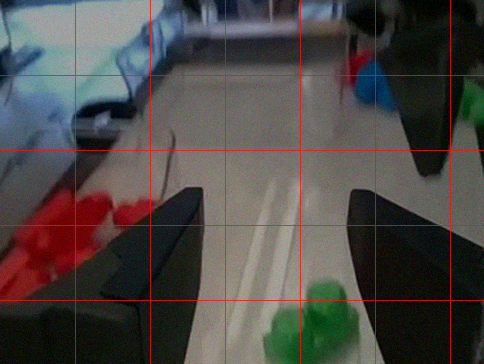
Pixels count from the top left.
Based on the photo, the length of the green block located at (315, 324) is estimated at sixty-six millimetres.
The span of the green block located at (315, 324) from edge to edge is forty-five millimetres.
